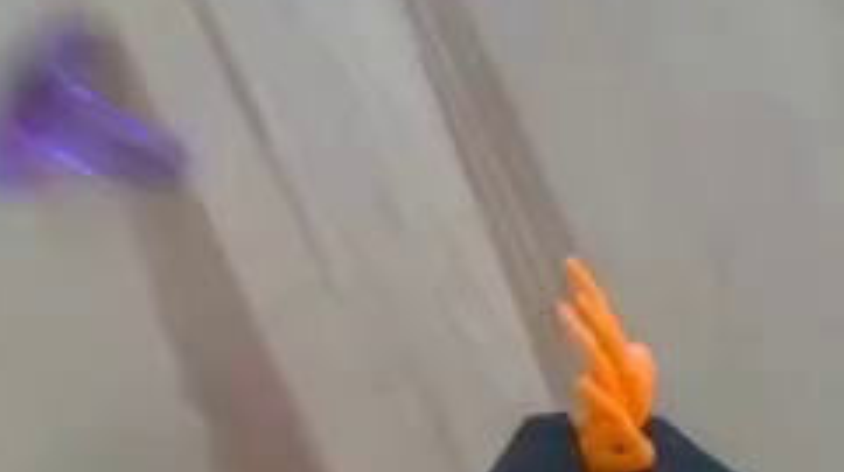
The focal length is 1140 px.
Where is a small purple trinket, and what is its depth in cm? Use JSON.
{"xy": [68, 134], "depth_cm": 15.2}
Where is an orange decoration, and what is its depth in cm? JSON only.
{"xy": [618, 424], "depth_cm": 10.5}
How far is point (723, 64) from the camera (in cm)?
14.4
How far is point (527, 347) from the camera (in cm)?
14.5
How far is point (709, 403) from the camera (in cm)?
14.3
